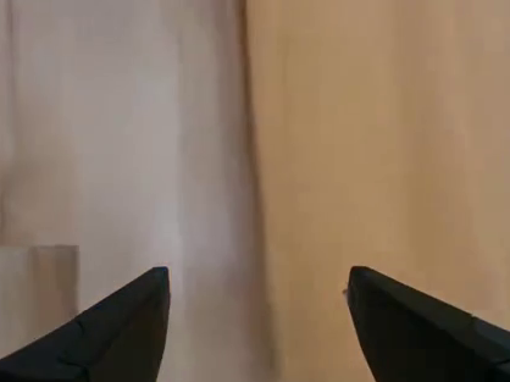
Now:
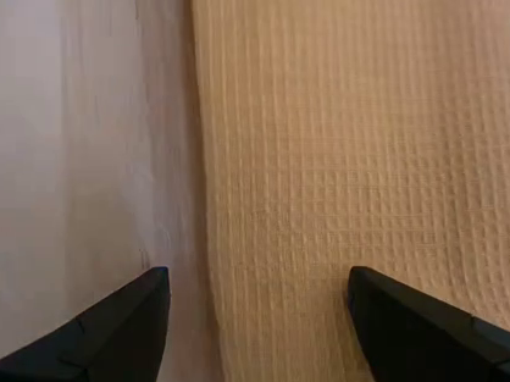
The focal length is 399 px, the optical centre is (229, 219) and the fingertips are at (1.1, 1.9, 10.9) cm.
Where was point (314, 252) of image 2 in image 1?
[328, 254]
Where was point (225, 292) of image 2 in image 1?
[275, 282]
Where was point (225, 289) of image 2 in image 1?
[275, 281]
